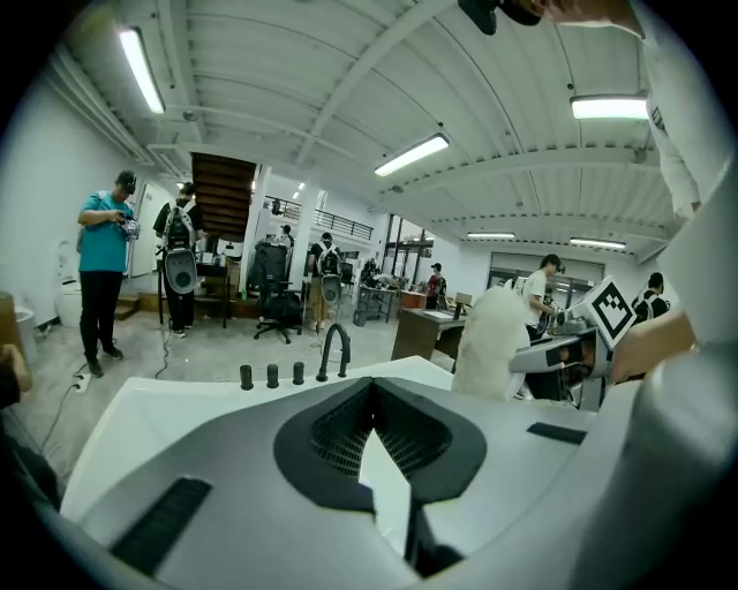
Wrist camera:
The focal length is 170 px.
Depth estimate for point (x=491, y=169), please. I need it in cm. about 170.5 centimeters
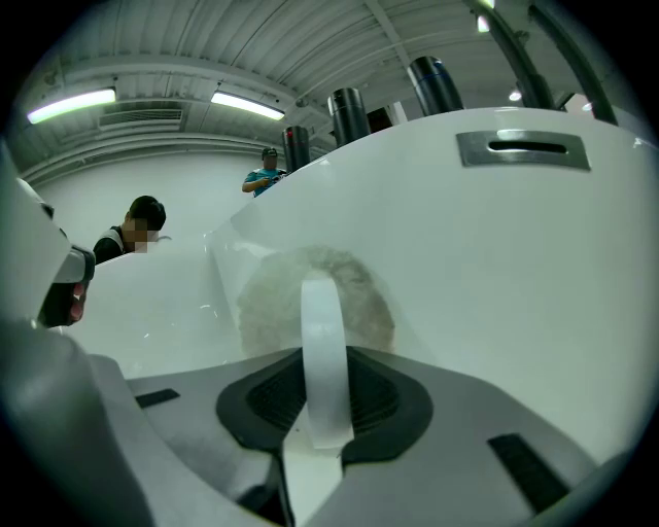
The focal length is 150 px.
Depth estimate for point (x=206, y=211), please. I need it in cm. about 217.4 centimeters
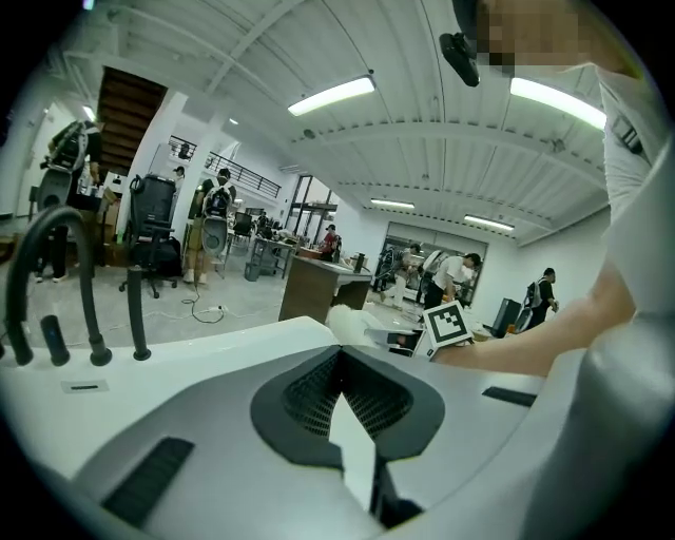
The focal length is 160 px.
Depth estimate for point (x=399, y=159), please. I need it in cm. about 251.9 centimeters
